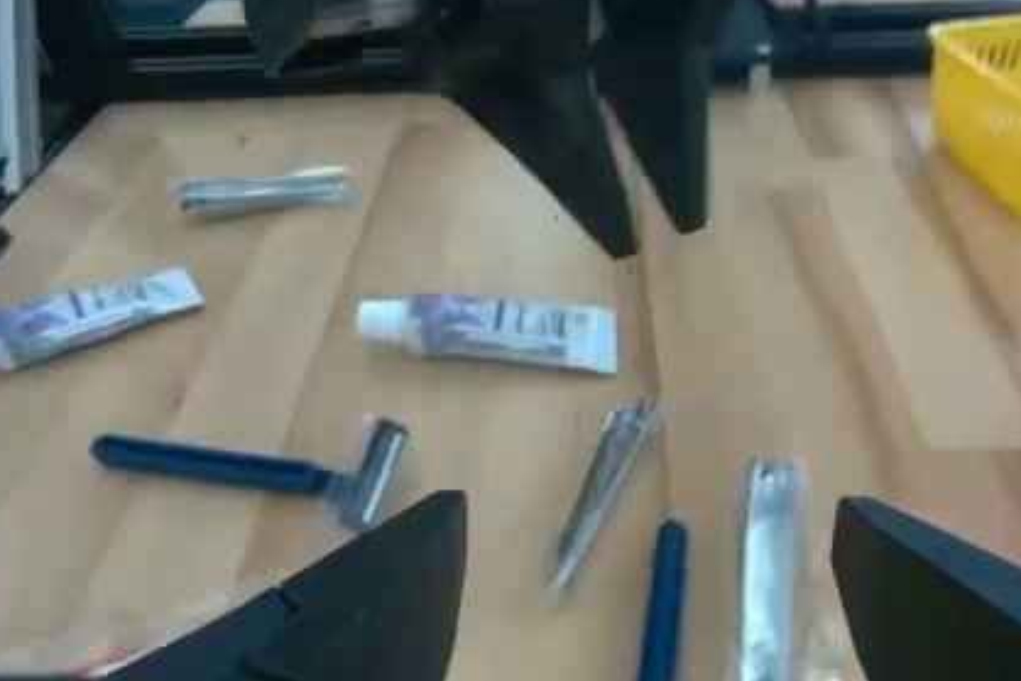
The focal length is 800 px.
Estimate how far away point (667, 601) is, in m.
0.230
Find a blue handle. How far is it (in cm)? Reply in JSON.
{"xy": [175, 459], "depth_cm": 27.3}
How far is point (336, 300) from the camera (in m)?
0.348
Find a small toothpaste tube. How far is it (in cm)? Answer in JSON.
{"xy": [23, 334], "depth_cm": 31.3}
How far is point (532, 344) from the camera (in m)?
0.307
